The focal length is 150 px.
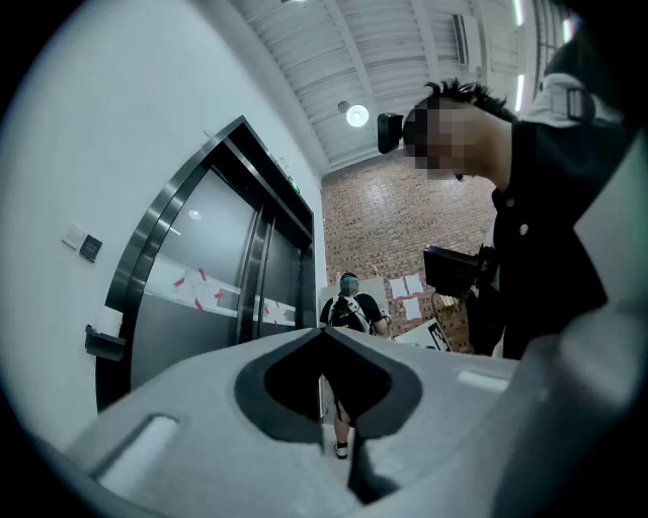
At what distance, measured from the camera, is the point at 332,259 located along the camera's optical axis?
2859mm

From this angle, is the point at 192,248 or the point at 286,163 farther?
the point at 286,163

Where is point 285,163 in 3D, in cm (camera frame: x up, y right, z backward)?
(180.4, -77.3, -264.4)

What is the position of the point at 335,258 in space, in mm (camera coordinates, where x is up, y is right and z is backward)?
(-46, 203, -2853)

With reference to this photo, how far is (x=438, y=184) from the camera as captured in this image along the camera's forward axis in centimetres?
279.7

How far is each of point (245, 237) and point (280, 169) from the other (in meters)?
1.25

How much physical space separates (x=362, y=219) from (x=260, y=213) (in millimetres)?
2144

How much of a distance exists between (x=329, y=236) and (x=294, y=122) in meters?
3.32

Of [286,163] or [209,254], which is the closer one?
[209,254]

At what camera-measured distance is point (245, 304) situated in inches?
47.29

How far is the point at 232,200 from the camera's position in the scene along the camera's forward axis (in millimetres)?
1386

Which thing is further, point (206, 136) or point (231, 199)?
point (231, 199)

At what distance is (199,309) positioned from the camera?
0.84 metres

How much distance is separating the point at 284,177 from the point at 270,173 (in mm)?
206

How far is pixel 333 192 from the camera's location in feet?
13.01

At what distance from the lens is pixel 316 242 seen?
2716mm

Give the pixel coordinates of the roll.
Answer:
(109, 321)

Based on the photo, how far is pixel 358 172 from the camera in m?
4.09
